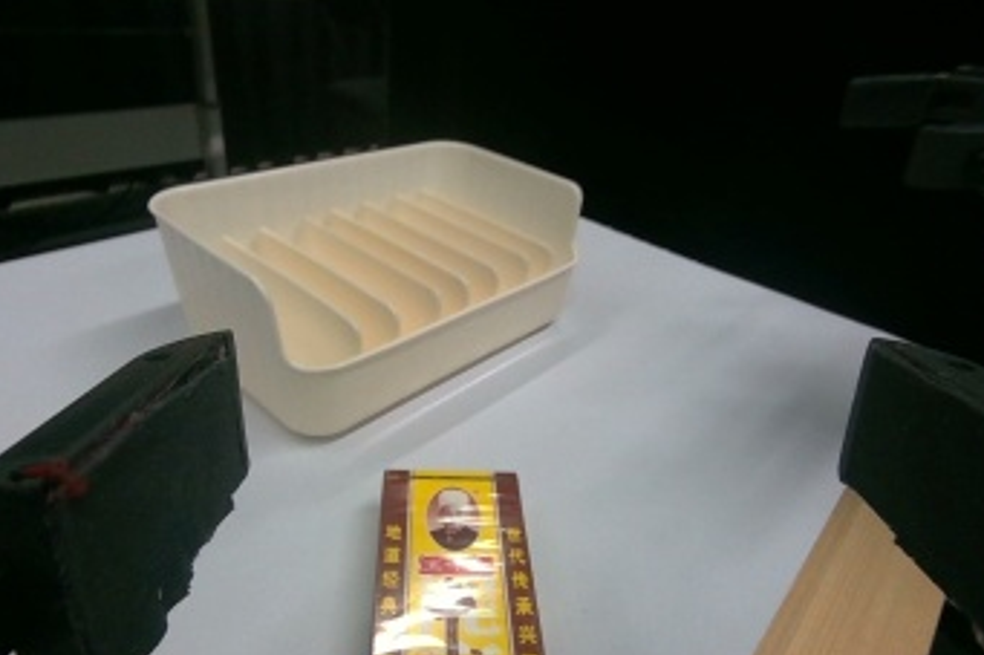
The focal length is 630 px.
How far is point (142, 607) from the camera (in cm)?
6.5
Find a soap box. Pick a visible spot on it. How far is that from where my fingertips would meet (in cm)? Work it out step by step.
Where the fingertips would meet: at (538, 379), depth ≈ 11.4 cm
Soap box: at (457, 590), depth ≈ 22.6 cm
Ahead = object depth − fingertip depth = 22.6 − 11.4 = 11.2 cm
Right of the fingertips ≈ -2.0 cm
Down from the fingertips ≈ 8.4 cm
Distance = √(ahead² + right² + down²) = √(11.2² + (-2.0)² + 8.4²) = 14.1 cm
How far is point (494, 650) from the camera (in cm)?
20.8
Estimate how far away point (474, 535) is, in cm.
24.8
